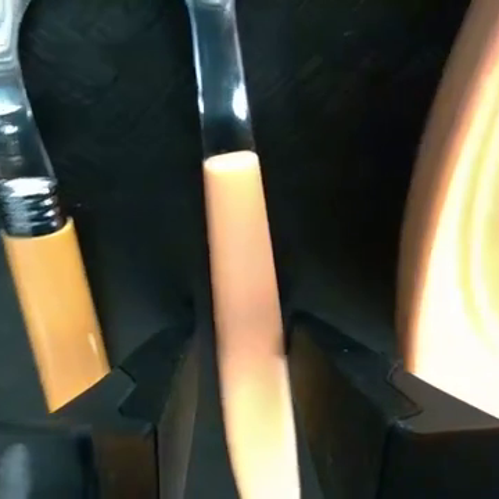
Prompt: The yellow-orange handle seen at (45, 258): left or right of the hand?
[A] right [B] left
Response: B

